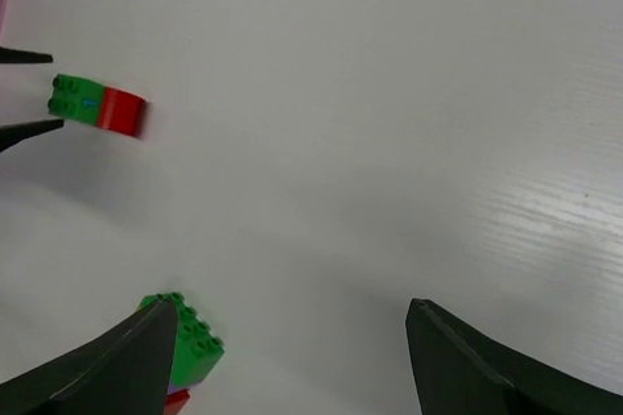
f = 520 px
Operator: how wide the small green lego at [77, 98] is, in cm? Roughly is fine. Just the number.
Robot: 4
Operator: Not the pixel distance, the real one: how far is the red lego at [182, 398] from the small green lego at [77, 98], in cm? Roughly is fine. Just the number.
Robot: 23
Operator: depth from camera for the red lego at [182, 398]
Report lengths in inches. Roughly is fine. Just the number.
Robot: 15
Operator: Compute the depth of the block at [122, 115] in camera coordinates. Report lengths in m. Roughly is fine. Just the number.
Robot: 0.39
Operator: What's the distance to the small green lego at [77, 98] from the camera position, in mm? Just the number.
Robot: 373
